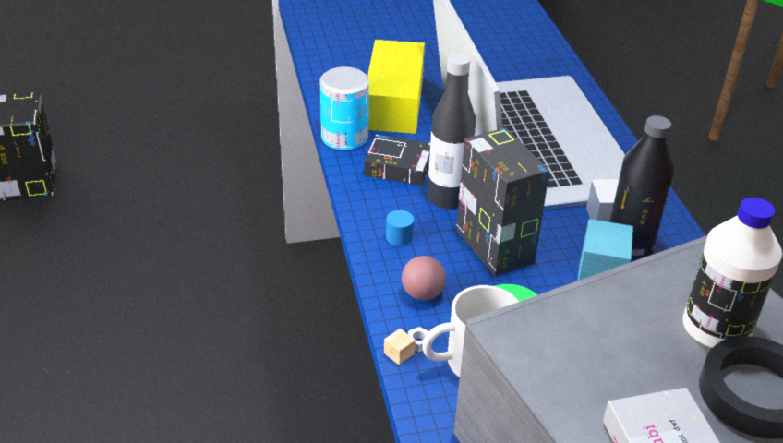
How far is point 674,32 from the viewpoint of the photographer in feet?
10.35

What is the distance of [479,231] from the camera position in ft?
4.24

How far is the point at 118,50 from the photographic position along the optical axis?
9.756 feet

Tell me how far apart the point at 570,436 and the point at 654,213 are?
0.48 m

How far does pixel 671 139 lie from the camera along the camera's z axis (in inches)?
105.40

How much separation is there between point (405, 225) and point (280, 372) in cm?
78.0

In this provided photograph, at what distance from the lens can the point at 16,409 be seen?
1895mm

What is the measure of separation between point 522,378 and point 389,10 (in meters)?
1.10

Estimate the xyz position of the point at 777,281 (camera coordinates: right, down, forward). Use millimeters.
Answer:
(896, 138, 2241)

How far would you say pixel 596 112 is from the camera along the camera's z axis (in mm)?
1605

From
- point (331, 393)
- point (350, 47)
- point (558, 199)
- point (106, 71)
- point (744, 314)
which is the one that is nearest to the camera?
point (744, 314)

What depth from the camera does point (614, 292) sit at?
101.7 centimetres

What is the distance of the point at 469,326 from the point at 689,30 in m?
2.48

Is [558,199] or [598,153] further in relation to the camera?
[598,153]

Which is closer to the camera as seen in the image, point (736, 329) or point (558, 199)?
point (736, 329)

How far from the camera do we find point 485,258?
129.9cm

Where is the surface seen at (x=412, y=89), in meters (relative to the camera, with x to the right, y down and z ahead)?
(0.033, -0.208, 1.519)
